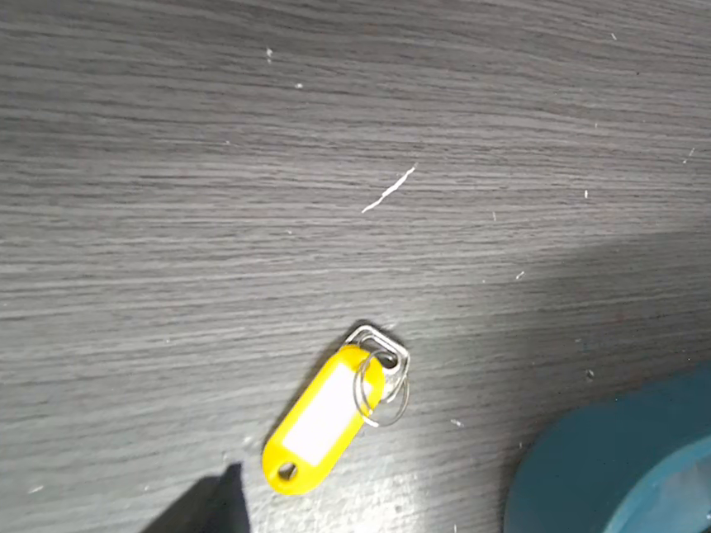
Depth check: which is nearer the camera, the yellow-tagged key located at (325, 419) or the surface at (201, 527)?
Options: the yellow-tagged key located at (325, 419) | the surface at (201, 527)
the surface at (201, 527)

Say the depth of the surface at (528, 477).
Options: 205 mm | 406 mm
205 mm

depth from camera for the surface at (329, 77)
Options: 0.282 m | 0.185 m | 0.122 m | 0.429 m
0.185 m

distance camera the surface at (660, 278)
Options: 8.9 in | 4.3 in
8.9 in

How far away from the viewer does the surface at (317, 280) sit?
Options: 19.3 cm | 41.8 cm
19.3 cm

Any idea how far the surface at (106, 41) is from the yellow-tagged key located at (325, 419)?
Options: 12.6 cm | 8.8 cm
12.6 cm

